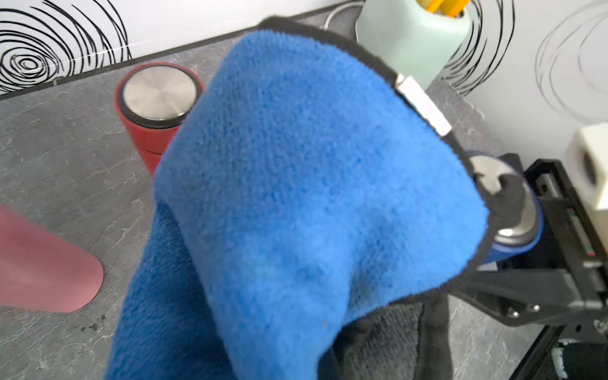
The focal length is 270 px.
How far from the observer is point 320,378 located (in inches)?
2.82

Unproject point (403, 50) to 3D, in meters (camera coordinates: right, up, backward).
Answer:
(0.171, 0.225, -0.468)

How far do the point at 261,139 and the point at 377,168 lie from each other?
0.093ft

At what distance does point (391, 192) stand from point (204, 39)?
1.975 ft

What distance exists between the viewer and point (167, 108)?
0.192 meters

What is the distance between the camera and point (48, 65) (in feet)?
1.388

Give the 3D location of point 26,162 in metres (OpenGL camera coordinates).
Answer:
(-0.383, 0.035, -0.362)

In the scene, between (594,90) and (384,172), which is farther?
(594,90)

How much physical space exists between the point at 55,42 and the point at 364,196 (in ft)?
1.875

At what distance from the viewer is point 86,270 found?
0.967 feet

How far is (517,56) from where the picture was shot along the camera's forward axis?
559mm

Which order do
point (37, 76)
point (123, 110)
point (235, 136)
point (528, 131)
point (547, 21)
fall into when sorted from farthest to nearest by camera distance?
1. point (528, 131)
2. point (547, 21)
3. point (37, 76)
4. point (123, 110)
5. point (235, 136)

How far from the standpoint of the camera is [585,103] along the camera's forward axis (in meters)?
0.513

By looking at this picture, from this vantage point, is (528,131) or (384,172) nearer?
(384,172)

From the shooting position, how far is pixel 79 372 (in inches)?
11.55

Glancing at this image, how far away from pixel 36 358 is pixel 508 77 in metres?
0.875

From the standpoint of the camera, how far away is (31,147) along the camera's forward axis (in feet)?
1.216

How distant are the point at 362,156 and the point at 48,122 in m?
0.518

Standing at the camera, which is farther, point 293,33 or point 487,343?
point 487,343

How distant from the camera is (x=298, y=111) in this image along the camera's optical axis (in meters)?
0.067

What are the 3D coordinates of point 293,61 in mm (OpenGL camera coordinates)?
(-3, 32, -72)

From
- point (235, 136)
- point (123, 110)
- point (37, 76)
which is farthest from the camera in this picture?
point (37, 76)

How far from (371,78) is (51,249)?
304 millimetres
